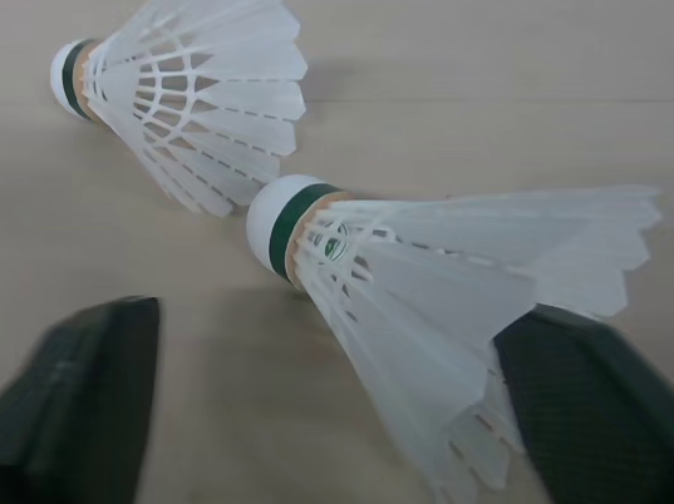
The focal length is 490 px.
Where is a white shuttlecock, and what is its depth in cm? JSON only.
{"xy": [195, 79], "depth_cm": 14.9}
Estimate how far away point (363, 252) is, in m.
0.099
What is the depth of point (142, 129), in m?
0.146
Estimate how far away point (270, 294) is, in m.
0.134
